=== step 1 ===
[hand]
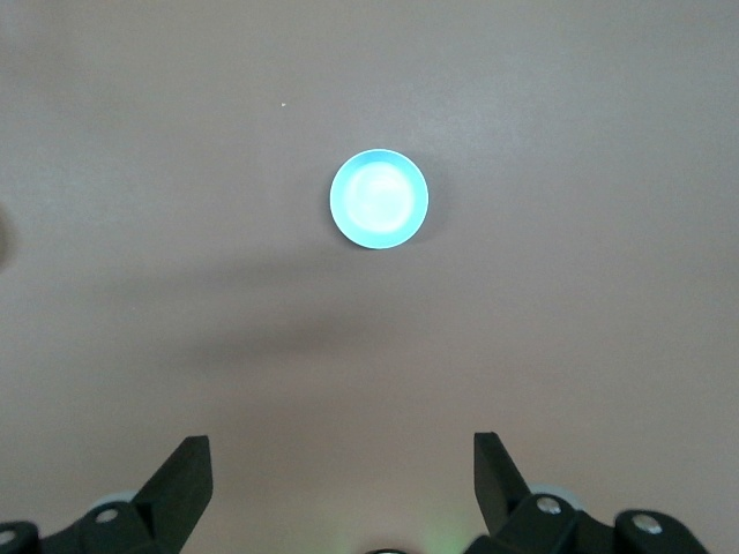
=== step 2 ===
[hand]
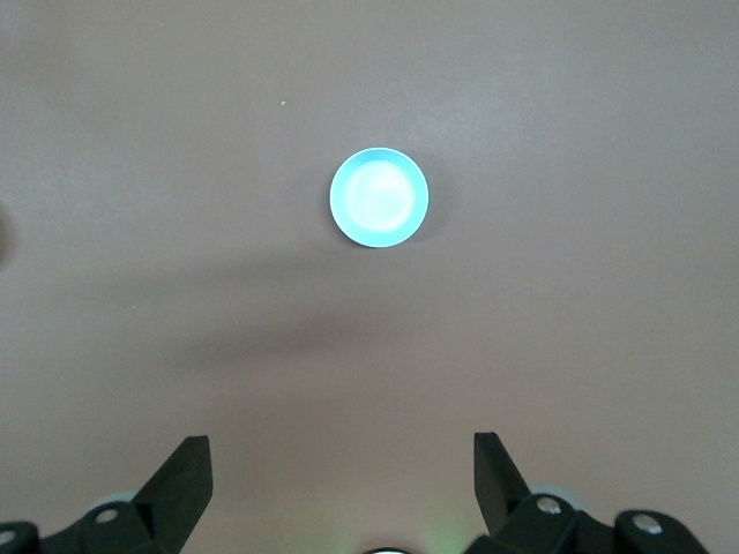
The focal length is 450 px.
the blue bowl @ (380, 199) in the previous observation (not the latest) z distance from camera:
23.0 inches
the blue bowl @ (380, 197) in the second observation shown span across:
4.9 inches
